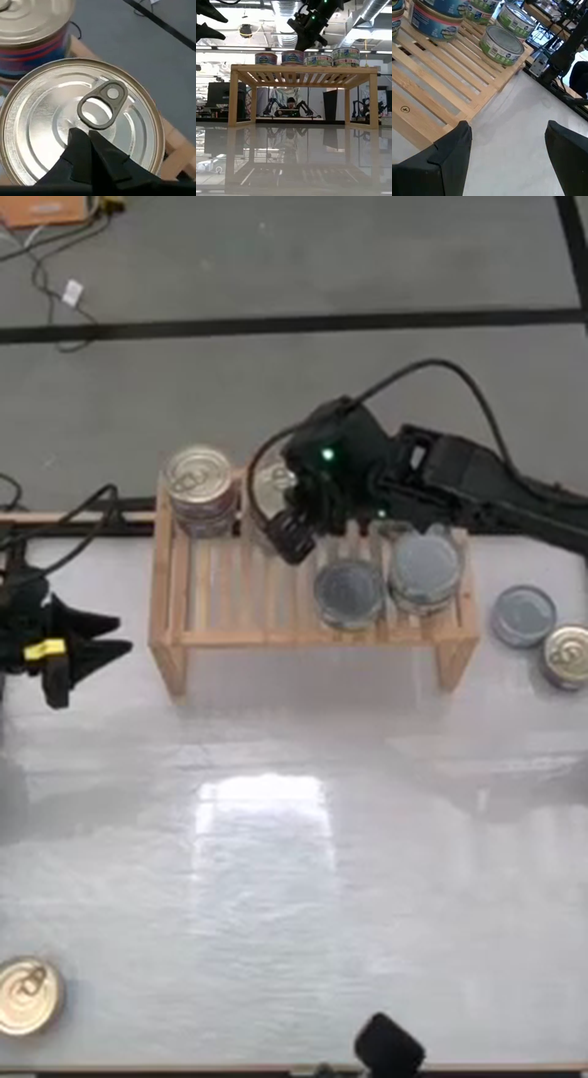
### depth from camera for the surface at <163, 99>
Use inches.
57.2 inches

### Range to the surface at <40, 81>, in inches?
5.4 inches

### depth of the surface at <124, 162>
Use inches.
2.9 inches

### Identify the one closer to the camera: the surface at <98, 143> or the surface at <48, 20>.
the surface at <98, 143>

### I'm trying to figure out if the surface at <78, 147> or the surface at <190, 33> is closer to the camera. Which?
the surface at <78, 147>

### Not the pixel distance, the real one: how far is the surface at <78, 147> from the surface at <190, 33>, in inches?
77.0 inches

### Compute the norm of the vector from the surface at <40, 81> to the surface at <124, 162>. Use inches.
3.3 inches

